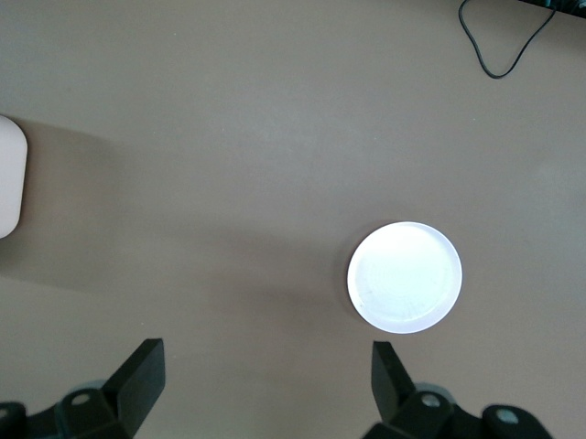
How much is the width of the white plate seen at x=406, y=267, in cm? 18.6
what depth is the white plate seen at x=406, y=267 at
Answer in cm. 58.3
